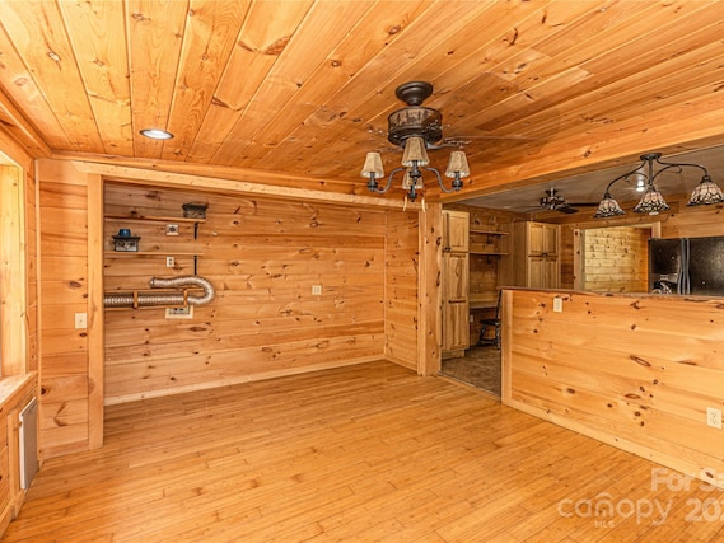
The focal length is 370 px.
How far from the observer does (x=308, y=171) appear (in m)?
3.63

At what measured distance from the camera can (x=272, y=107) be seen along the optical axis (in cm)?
212

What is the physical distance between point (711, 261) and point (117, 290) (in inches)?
259

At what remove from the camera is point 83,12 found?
1.31m

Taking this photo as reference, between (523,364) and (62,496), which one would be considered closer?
(62,496)

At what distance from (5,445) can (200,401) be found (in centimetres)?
187

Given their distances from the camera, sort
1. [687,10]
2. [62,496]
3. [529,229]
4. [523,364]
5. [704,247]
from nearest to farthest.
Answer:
[687,10]
[62,496]
[523,364]
[704,247]
[529,229]

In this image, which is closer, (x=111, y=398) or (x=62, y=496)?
(x=62, y=496)

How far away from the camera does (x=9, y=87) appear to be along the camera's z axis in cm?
188

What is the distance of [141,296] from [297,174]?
6.61ft

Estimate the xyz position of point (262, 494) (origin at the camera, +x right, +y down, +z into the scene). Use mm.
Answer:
(-616, 1390, 2347)

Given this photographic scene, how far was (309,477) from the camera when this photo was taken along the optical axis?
2.52 metres

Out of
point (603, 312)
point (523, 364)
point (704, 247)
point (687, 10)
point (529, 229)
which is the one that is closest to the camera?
point (687, 10)

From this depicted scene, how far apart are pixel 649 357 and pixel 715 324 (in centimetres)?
47

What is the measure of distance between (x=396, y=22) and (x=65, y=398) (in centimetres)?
343

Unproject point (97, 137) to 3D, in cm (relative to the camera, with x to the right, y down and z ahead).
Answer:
(-183, -93, 265)

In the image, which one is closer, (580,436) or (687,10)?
(687,10)

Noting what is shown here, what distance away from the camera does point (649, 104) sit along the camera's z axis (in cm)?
203

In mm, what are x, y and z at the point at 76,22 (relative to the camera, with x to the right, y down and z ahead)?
(-1014, -890, 1365)

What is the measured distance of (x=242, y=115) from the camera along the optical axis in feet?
7.33

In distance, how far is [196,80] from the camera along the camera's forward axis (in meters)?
1.80

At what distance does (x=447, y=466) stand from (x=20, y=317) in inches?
121

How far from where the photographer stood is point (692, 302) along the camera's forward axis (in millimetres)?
2462
